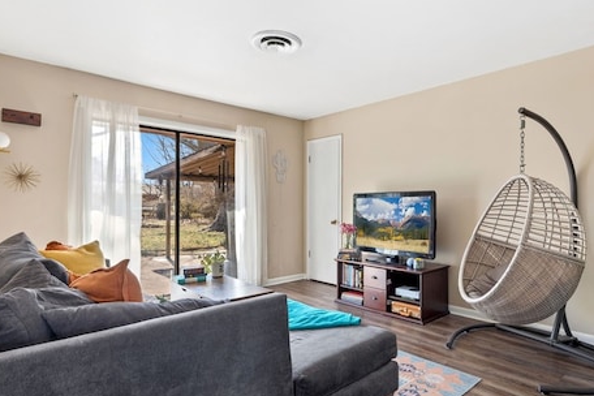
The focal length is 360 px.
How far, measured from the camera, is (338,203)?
5044 millimetres

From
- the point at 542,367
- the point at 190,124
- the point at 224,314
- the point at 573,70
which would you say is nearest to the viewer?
the point at 224,314

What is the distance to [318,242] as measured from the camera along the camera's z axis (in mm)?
5349

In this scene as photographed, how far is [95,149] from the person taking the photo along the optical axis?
3960mm

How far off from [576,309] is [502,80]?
2145mm

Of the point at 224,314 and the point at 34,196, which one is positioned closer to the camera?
the point at 224,314

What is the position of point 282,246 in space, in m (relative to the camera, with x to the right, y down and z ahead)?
(-0.19, 0.74, 5.37)

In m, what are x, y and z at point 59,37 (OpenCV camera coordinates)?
(-1.82, -1.24, 3.17)

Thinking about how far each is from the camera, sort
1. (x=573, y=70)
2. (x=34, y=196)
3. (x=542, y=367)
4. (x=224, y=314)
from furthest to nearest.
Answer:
(x=34, y=196) > (x=573, y=70) > (x=542, y=367) > (x=224, y=314)

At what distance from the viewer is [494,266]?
2736mm

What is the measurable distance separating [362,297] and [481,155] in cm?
196

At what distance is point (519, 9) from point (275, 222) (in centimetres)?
381

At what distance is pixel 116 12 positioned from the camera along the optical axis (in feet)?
8.88

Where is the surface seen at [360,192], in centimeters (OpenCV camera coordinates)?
(85, -7, 471)

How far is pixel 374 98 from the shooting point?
173 inches

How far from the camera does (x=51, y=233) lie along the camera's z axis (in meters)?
3.74

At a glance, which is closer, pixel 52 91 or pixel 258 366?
pixel 258 366

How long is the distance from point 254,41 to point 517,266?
2509 millimetres

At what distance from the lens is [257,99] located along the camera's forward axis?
460 centimetres

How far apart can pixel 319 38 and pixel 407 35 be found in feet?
2.20

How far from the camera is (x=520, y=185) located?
8.90ft

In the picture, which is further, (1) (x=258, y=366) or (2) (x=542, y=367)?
(2) (x=542, y=367)

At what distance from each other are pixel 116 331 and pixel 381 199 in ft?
10.8
